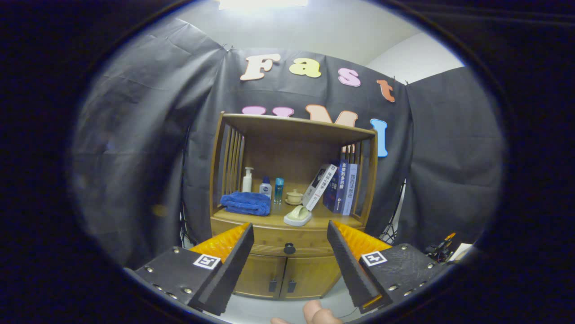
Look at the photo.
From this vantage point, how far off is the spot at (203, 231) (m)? 0.771 m.
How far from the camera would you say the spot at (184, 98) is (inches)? 24.1 in.
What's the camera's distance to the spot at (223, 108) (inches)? 32.5 in.
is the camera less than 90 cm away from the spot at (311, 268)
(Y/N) Y.
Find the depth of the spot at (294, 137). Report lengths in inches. 28.1 in.
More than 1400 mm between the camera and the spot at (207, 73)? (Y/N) N.
